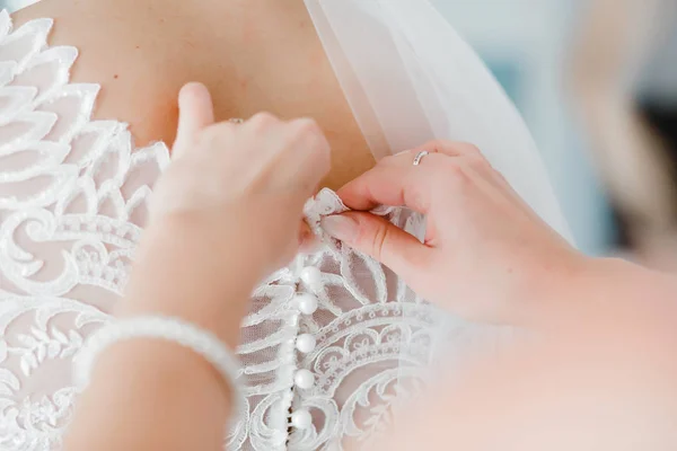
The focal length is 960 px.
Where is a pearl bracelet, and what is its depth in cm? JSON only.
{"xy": [166, 334], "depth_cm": 42.7}
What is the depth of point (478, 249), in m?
0.495
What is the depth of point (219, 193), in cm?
47.2
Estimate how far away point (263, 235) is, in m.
0.476
